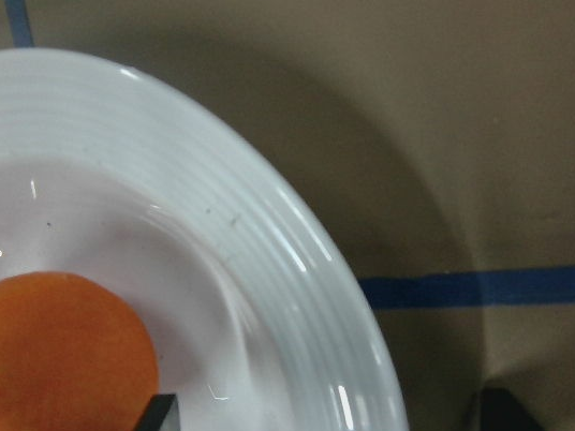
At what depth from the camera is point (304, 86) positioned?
5.56 inches

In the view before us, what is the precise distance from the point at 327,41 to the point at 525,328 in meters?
0.094

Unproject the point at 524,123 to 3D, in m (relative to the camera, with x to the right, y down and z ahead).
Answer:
(0.058, -0.023, 0.122)

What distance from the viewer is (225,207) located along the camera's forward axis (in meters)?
0.124

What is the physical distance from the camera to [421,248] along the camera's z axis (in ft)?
0.450

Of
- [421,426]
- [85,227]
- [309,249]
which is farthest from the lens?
[85,227]

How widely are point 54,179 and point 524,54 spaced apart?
141 millimetres

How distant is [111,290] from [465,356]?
122 mm

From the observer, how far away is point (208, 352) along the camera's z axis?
168 millimetres

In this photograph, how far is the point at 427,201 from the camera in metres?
0.134

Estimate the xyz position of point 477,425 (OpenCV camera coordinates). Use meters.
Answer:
(0.055, 0.060, 0.141)

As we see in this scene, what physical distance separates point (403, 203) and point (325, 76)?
0.041 m

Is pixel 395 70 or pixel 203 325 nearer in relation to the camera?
pixel 395 70

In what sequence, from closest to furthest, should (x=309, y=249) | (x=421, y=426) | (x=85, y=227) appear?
(x=309, y=249)
(x=421, y=426)
(x=85, y=227)

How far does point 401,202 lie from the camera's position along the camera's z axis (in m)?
0.137

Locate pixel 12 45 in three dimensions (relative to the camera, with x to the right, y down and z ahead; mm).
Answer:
(-100, -62, 181)

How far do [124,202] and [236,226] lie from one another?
50 millimetres

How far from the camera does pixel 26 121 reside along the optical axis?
149 millimetres

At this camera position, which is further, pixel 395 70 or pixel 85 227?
pixel 85 227

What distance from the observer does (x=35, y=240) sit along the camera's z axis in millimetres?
183

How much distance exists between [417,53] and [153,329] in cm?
12.5

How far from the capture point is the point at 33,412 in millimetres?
127

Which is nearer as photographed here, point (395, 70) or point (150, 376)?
point (395, 70)
